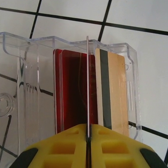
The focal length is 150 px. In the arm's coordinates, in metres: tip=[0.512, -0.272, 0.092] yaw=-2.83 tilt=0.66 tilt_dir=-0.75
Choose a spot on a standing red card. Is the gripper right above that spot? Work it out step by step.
Standing red card: at (74, 91)
Going straight down, the gripper lands at: (114, 114)
Error right in the image ≈ -0.016 m
Error up in the image ≈ 0.025 m
Image right, in the arm's axes = (cos(yaw), sin(yaw)) = (cos(-2.83), sin(-2.83)) = (-0.952, -0.307)
Image up, in the arm's axes = (-sin(yaw), cos(yaw)) = (0.307, -0.952)
Move = error right × image right + error up × image up = -0.016 × (-0.952, -0.307) + 0.025 × (0.307, -0.952) = (0.023, -0.019) m
Goal = tip + move = (0.512, -0.272) + (0.023, -0.019) = (0.535, -0.291) m
Distance to move = √(0.023² + (-0.019)²) = 0.030 m
Lined up (within 0.02 m)? 0.030 ≥ 0.02, so no
